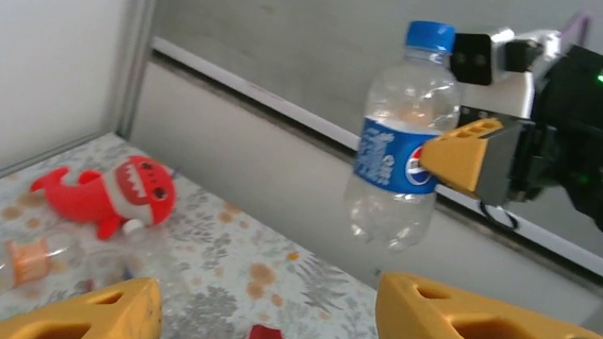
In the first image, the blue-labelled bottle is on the right.
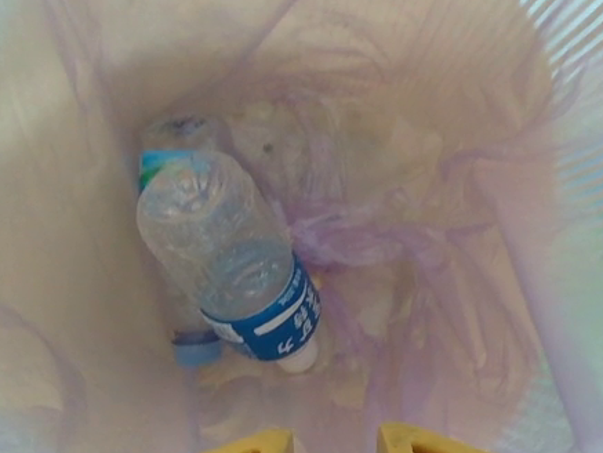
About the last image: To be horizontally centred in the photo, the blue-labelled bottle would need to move right.
